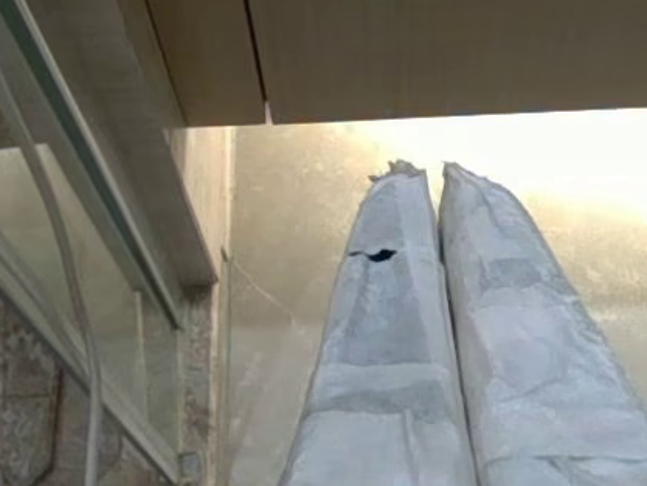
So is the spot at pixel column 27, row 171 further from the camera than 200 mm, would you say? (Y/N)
Y

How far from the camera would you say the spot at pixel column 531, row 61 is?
662 mm

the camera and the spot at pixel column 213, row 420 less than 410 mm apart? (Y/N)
N

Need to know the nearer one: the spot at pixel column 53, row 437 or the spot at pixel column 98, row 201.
The spot at pixel column 98, row 201

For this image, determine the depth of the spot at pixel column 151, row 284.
734 mm

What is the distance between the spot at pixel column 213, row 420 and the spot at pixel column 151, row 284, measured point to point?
126 mm

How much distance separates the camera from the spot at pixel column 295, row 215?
906 mm

